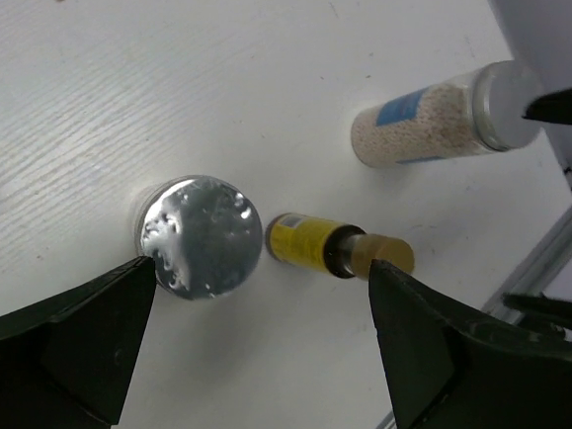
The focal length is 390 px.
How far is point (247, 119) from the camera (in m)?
0.336
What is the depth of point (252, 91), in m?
0.336
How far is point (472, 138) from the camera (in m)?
0.260
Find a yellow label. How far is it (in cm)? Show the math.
Pixel: (299, 237)
Edges: (298, 264), (310, 217)
Size in the image = √((310 - 298)² + (264 - 217)²) = 49 px
Physical size ≈ 3.7 cm
Distance = focal length · physical size / size in the image = 390 · 3.7 / 49 = 29.4 cm
